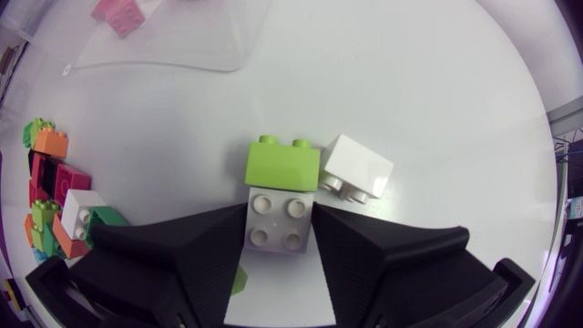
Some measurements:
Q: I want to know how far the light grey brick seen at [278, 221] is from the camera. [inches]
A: 4.4
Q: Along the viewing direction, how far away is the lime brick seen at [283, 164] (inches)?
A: 3.5
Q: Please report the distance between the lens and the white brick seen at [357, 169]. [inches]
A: 3.6
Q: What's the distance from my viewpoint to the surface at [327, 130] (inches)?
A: 4.9
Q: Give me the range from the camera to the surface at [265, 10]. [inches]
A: 5.6
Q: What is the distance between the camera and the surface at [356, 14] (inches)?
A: 5.7
